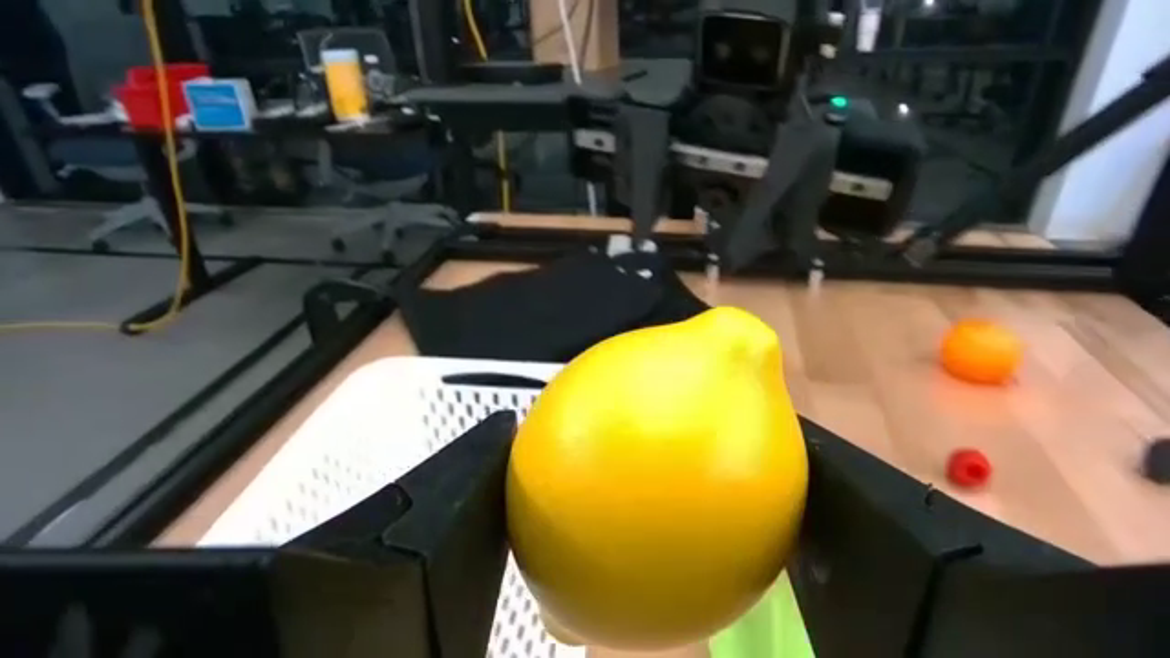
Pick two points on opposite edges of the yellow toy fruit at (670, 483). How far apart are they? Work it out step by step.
True size ≈ 4.3 cm
Edge pixels: (508, 523), (803, 451)
Apparent size = √((803 - 508)² + (523 - 451)²) = 304 px
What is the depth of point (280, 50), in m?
3.109
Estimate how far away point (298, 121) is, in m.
1.876
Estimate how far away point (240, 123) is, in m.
1.913
